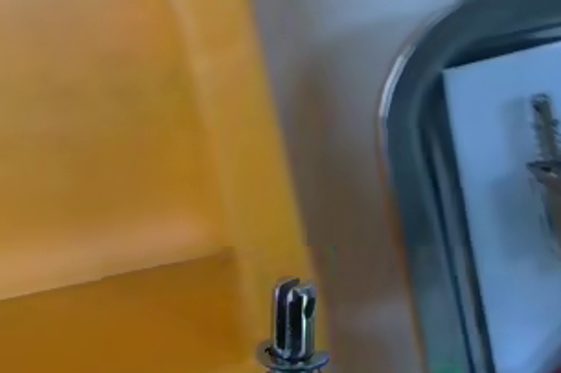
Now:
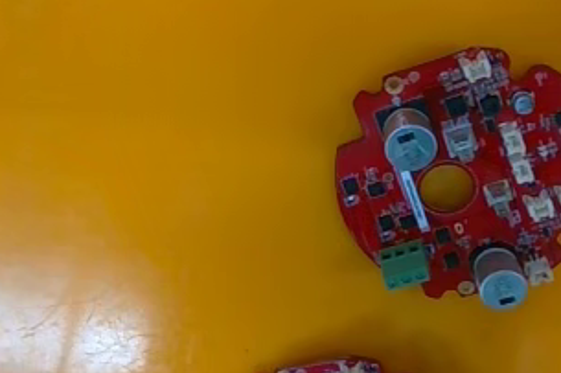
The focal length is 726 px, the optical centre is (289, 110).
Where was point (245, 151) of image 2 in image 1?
out of view
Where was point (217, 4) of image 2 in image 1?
out of view
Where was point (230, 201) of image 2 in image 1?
out of view
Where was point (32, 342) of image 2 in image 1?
out of view
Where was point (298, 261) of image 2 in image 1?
out of view
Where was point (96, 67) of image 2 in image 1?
out of view
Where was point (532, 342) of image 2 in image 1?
out of view
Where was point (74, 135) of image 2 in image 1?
out of view
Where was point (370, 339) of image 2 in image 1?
out of view
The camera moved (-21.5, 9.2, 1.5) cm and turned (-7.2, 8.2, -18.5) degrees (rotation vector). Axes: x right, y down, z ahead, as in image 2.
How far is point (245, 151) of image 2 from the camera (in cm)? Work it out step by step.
In image 1: out of view, so can't triangulate
Depth ≈ 24.5 cm
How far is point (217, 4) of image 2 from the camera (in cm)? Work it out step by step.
In image 1: out of view, so can't triangulate
Depth ≈ 22.7 cm
